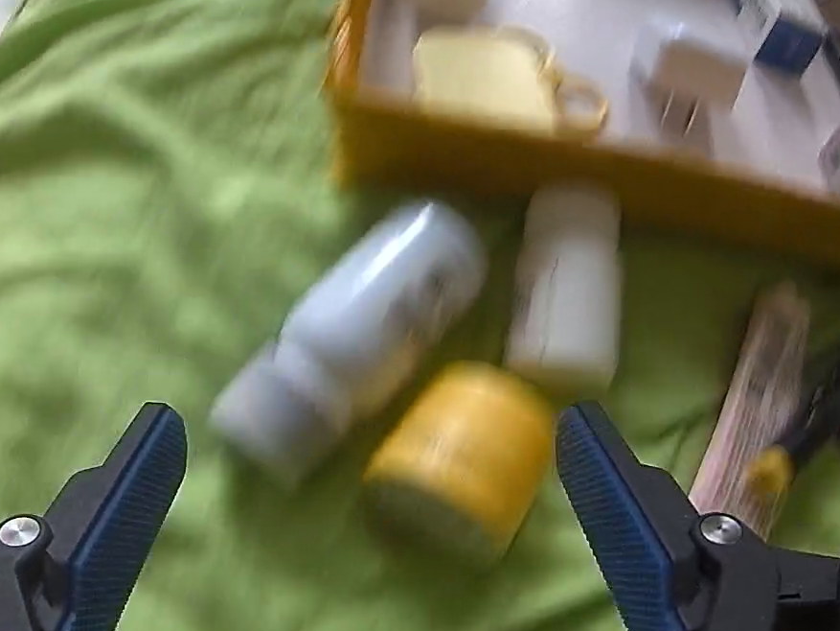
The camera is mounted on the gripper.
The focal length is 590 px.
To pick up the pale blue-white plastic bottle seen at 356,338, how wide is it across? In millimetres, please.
My estimate is 33 mm.
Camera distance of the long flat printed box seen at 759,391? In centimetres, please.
Around 15.8 cm.
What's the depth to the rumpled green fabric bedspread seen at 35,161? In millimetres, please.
Looks like 176 mm.
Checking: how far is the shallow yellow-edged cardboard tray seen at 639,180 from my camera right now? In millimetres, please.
Estimated at 165 mm.
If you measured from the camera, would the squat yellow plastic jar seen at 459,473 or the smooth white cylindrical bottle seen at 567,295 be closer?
Closer: the squat yellow plastic jar
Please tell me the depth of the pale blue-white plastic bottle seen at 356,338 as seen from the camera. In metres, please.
0.139 m.
